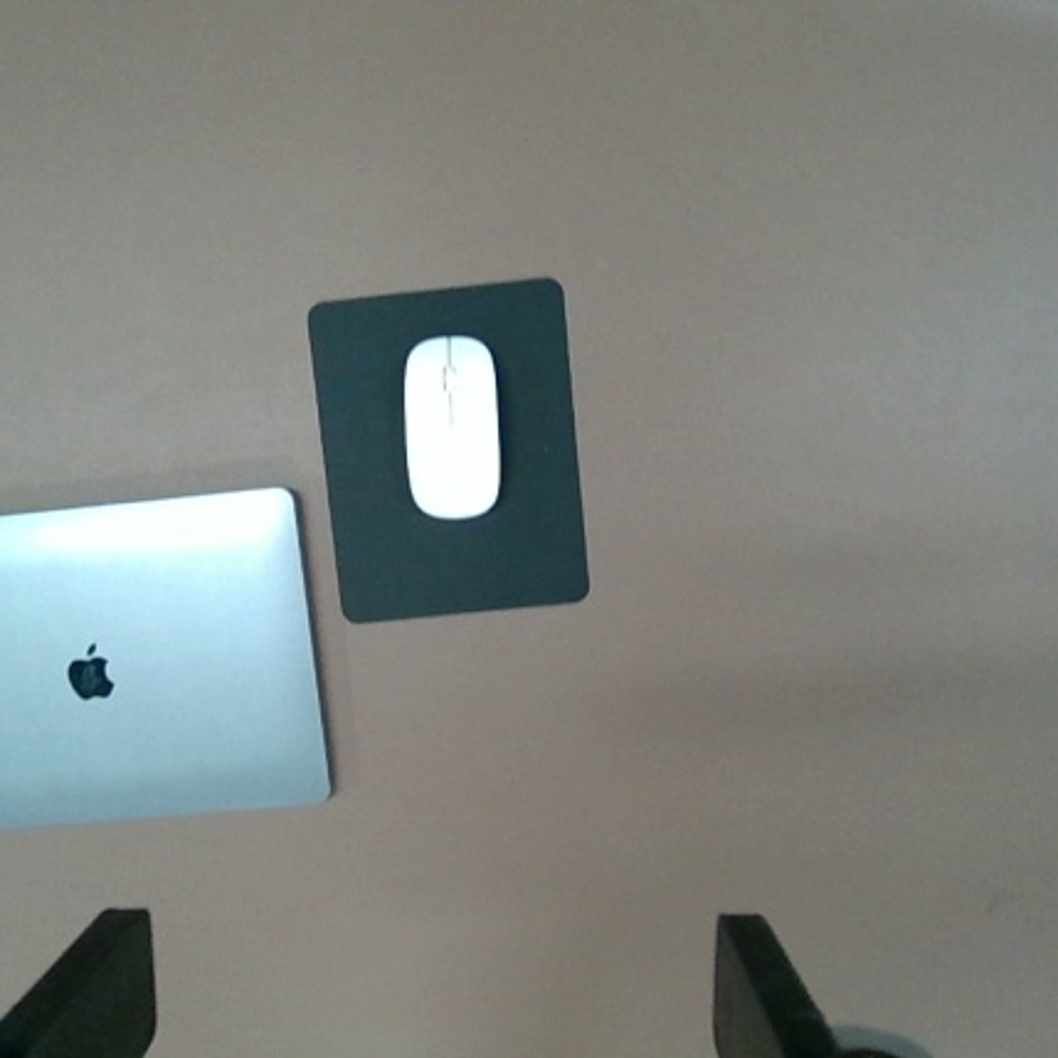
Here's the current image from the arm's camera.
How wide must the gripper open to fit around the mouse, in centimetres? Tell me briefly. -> My estimate is 5.7cm.
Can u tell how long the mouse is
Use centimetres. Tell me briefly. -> 11.4cm or so.
